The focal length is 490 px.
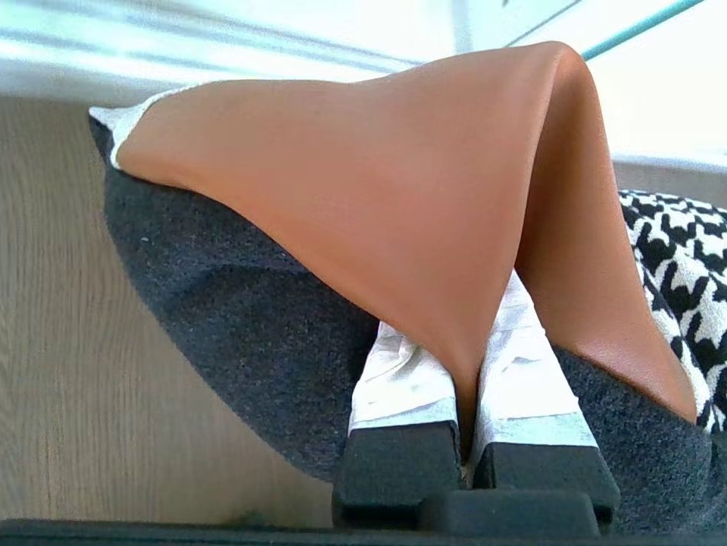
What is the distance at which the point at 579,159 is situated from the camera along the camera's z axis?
0.12m

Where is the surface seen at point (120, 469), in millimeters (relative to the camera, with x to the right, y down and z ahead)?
(-270, 220, 566)

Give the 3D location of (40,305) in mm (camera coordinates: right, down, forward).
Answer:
(-332, 34, 533)

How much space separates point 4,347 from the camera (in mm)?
518

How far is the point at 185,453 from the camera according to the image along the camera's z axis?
60.1cm

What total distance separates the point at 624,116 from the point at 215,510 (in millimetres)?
858

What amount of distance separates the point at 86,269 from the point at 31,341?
8.9cm

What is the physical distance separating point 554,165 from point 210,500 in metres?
0.62

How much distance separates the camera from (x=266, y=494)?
0.65 metres

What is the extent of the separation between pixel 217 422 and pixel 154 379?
9.4 cm

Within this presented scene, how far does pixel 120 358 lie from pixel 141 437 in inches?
3.76

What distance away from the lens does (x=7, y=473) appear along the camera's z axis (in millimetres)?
518

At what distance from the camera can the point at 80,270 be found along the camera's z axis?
55.2 cm

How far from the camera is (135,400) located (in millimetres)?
576

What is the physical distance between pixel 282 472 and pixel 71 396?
0.27 m

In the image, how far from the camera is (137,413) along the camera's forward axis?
1.890 ft

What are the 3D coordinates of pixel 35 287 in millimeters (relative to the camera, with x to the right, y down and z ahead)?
(-336, 15, 531)

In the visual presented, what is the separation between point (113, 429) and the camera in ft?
1.85
